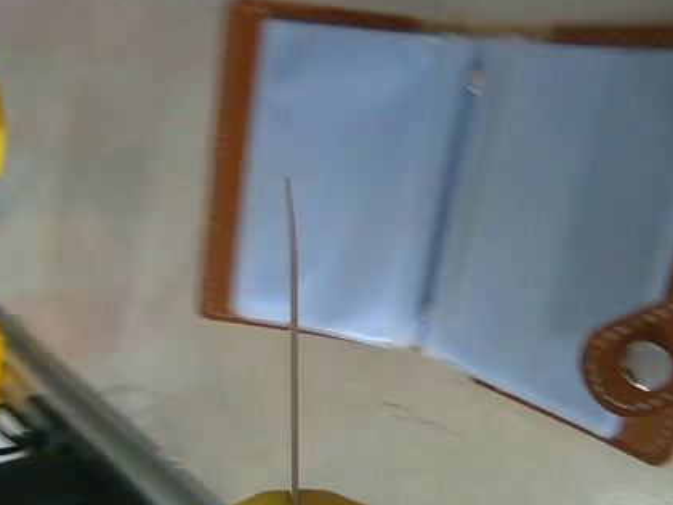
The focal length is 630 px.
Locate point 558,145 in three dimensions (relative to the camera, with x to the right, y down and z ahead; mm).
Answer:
(58, -28, 172)

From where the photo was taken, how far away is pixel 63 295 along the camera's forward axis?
43.9cm

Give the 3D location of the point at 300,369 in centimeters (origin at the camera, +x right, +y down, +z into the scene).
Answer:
(-1.5, 4.9, 26.2)

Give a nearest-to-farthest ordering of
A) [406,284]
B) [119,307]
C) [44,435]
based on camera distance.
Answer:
1. [406,284]
2. [119,307]
3. [44,435]

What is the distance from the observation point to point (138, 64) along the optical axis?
0.343m

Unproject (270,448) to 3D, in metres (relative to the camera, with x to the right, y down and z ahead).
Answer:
(-0.030, 0.088, 0.279)

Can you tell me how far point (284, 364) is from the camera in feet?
0.883

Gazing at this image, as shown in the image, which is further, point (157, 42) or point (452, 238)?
point (157, 42)

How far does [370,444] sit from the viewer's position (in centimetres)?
23.6

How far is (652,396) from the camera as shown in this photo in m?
0.139

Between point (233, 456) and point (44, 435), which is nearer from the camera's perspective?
point (233, 456)

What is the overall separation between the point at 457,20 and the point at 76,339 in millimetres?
341

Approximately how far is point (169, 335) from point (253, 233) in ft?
0.508

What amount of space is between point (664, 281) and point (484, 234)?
0.160 feet

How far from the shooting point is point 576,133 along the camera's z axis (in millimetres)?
169

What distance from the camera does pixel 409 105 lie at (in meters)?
0.194

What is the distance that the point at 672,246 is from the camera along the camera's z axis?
0.508ft

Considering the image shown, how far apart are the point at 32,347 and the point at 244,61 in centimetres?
39.0

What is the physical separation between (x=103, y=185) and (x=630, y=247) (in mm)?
312

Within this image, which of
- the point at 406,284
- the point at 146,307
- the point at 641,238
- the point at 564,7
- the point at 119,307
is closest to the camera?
the point at 641,238

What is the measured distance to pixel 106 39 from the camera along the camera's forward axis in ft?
1.212

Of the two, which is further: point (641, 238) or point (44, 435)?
point (44, 435)

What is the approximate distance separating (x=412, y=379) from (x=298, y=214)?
0.071m
